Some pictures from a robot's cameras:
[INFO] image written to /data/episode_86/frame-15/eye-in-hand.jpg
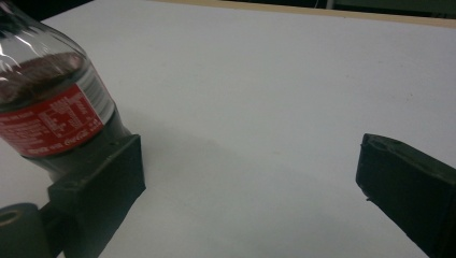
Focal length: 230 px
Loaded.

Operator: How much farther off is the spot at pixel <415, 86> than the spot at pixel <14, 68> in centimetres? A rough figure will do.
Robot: 14
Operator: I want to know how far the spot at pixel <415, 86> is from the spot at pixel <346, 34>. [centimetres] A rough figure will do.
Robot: 16
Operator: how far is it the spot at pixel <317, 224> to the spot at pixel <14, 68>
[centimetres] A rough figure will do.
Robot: 21
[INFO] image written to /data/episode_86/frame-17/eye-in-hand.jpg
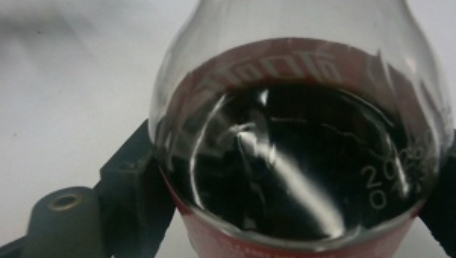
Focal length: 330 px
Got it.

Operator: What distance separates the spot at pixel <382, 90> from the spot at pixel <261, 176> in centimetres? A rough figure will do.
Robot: 3
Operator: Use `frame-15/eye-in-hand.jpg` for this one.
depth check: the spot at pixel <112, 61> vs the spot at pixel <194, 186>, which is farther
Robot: spot at pixel <112, 61>
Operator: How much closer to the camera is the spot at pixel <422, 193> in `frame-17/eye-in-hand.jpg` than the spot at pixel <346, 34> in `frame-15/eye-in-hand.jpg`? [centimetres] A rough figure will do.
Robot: 32
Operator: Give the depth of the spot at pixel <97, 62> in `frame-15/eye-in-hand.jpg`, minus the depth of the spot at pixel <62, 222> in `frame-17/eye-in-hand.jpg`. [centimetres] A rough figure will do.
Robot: 34
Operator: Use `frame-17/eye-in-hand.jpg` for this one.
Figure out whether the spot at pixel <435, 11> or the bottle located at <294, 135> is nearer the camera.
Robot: bottle located at <294, 135>
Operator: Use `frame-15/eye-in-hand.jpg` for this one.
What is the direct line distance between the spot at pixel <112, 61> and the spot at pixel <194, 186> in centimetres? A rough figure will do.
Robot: 31
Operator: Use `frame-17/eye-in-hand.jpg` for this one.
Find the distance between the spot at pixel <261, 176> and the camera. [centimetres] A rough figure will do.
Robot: 6
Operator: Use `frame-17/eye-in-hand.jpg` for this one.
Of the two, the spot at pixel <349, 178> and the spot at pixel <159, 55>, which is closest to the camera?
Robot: spot at pixel <349, 178>
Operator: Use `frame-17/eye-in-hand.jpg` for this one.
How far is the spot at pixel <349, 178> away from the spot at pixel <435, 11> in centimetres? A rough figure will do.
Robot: 31
